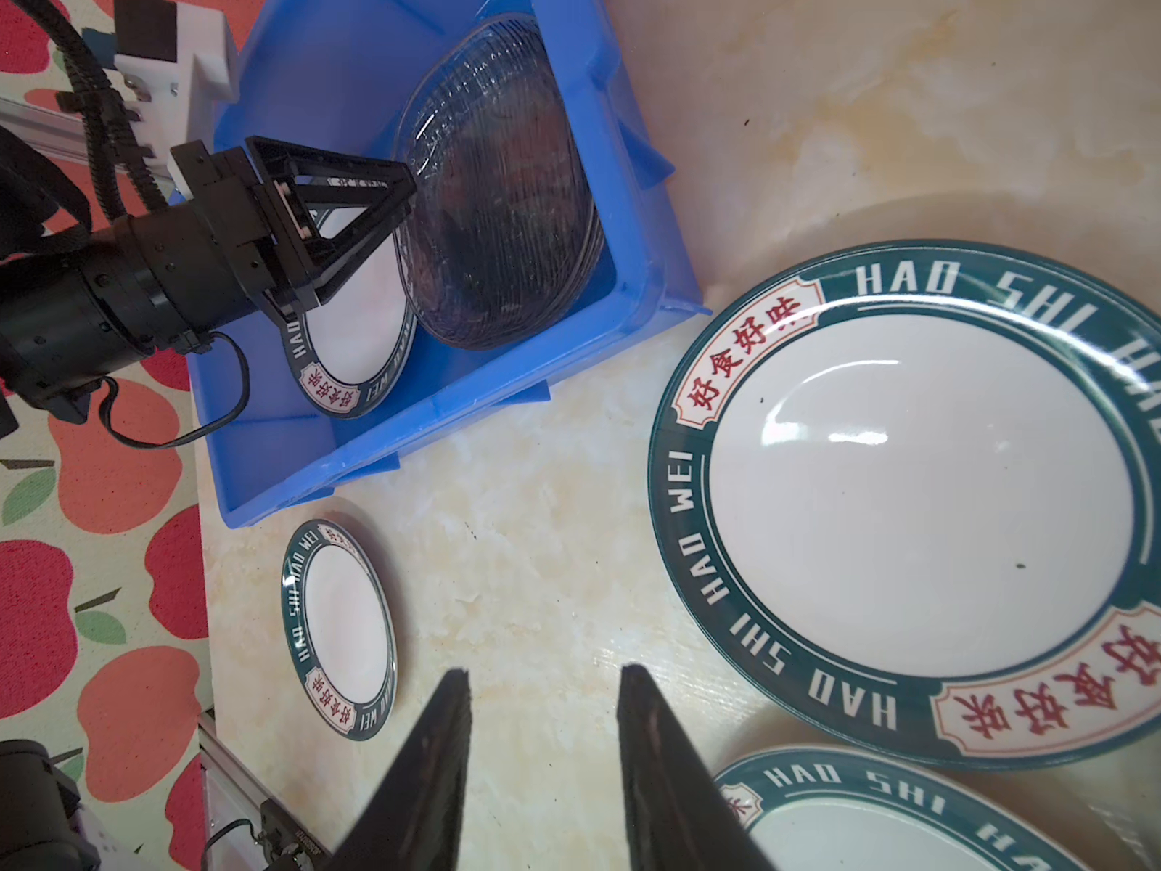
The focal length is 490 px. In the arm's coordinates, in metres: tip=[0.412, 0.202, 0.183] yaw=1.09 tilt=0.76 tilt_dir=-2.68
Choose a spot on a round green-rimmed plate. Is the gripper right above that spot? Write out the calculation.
Round green-rimmed plate: pixel (842, 808)
Going straight down, the gripper lands at: (753, 520)
Gap right in the picture ≈ 0.037 m
Gap up in the picture ≈ -0.114 m
Picture right, in the arm's axes = (cos(yaw), sin(yaw)) = (cos(1.09), sin(1.09)) = (0.462, 0.887)
Picture up, in the arm's axes = (-sin(yaw), cos(yaw)) = (-0.887, 0.462)
Move = gap right * picture right + gap up * picture up = 0.037 * (0.462, 0.887) + (-0.114) * (-0.887, 0.462) = (0.118, -0.020) m
New position = tip + move = (0.412, 0.202) + (0.118, -0.020) = (0.530, 0.182) m
Distance to move = sqrt(0.118^2 + (-0.020)^2) = 0.120 m
Lined up (within 0.02 m)? 0.120 >= 0.02, so no
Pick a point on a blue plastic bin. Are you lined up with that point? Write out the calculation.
Blue plastic bin: pixel (339, 59)
Going straight down, the gripper lands at: (753, 520)
Gap right in the picture ≈ -0.231 m
Gap up in the picture ≈ 0.248 m
Picture right, in the arm's axes = (cos(yaw), sin(yaw)) = (cos(1.09), sin(1.09)) = (0.462, 0.887)
Picture up, in the arm's axes = (-sin(yaw), cos(yaw)) = (-0.887, 0.462)
Move = gap right * picture right + gap up * picture up = -0.231 * (0.462, 0.887) + 0.248 * (-0.887, 0.462) = (-0.327, -0.090) m
New position = tip + move = (0.412, 0.202) + (-0.327, -0.090) = (0.085, 0.112) m
Distance to move = sqrt((-0.327)^2 + (-0.090)^2) = 0.339 m
Lined up (within 0.02 m)? 0.339 >= 0.02, so no
